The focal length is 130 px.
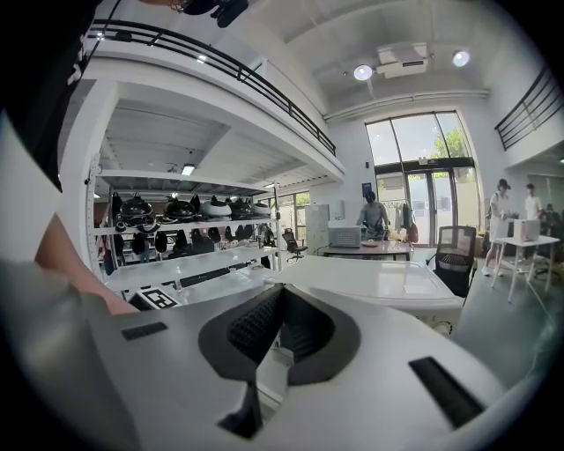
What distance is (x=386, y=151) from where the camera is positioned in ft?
11.54

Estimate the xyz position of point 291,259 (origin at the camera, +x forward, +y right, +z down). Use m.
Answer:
(4.782, 0.273, 1.410)

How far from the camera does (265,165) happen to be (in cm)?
357.4

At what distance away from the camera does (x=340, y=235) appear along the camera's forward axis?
170.7 centimetres

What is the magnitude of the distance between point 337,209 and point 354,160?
71.51 inches

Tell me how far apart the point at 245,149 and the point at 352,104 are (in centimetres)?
434.3

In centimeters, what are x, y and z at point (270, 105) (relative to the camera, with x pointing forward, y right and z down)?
(157.2, -18.6, -168.2)

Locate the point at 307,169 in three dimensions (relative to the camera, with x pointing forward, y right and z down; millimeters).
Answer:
(4105, 750, -1661)

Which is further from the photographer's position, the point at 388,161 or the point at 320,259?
the point at 388,161

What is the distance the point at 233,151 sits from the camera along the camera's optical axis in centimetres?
264.4

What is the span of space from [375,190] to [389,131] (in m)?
2.24

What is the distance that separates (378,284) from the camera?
9.65 inches

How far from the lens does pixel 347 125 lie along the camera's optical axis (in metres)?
4.10

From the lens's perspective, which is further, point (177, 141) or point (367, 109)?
point (367, 109)

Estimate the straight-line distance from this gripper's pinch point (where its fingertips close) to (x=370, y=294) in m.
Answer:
0.23

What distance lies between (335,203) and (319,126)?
9.028ft

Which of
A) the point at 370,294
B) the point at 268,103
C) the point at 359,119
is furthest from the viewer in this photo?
the point at 359,119

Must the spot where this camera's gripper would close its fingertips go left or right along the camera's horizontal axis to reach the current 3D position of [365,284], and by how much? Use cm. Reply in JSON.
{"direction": "right", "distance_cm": 18.8}

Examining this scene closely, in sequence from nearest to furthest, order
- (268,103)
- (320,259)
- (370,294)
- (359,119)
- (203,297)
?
1. (370,294)
2. (320,259)
3. (203,297)
4. (268,103)
5. (359,119)

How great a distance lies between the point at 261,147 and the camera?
8.726 feet

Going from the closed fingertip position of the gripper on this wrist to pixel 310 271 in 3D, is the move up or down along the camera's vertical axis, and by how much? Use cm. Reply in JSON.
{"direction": "down", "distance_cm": 9.4}

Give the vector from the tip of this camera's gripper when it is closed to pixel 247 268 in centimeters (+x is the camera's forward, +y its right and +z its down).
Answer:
(207.8, -62.4, 76.1)

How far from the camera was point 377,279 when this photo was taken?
265 millimetres

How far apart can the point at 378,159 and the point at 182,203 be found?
5.28 meters

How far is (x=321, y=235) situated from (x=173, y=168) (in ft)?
15.69

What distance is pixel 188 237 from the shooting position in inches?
75.22

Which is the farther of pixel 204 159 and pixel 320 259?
pixel 204 159
